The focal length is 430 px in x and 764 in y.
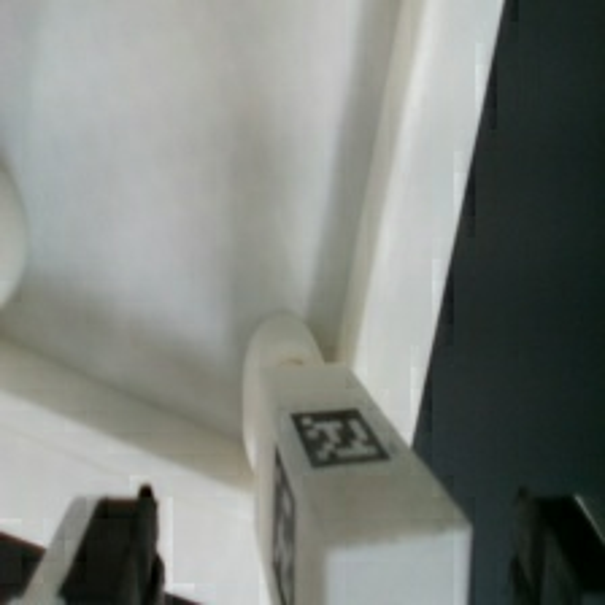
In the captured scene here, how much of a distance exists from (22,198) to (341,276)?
0.378 ft

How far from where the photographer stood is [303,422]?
108 mm

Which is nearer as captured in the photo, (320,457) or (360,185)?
(320,457)

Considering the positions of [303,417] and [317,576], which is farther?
[303,417]

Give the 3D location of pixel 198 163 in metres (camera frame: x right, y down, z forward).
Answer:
(-0.040, -0.028, 0.156)

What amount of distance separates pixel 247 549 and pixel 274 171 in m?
0.078

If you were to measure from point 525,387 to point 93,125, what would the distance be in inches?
7.36

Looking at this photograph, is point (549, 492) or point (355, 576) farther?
point (549, 492)

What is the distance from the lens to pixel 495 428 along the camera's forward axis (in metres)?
0.192

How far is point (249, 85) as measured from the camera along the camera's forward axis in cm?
15.7

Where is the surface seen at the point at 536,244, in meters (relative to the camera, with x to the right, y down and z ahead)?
(0.099, -0.013, 0.186)

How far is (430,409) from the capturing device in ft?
0.611

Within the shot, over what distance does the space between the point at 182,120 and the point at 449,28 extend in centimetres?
9.4

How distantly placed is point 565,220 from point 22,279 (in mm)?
217

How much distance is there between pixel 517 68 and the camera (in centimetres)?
17.6

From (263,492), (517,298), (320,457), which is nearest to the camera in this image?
(320,457)

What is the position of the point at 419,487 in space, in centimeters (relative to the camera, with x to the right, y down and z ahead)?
(2.4, 2.2, 9.0)

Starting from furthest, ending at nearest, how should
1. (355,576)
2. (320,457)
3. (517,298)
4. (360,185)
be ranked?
1. (517,298)
2. (360,185)
3. (320,457)
4. (355,576)

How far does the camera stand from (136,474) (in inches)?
5.53

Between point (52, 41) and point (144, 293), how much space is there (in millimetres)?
56

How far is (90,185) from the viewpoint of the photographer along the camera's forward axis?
15.1 centimetres

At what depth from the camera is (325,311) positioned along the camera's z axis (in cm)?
17.0

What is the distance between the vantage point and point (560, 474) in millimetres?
201
